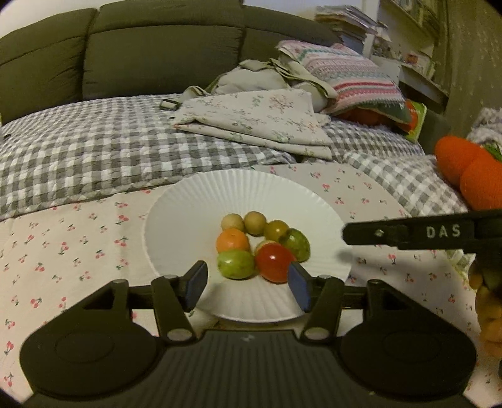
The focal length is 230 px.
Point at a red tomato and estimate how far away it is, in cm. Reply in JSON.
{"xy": [273, 262], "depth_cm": 19.6}
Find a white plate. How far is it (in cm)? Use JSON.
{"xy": [194, 203], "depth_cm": 27.1}
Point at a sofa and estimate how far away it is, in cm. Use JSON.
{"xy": [156, 51], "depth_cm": 61.5}
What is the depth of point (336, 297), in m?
0.082
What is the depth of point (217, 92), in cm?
58.3
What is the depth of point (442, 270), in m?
0.235
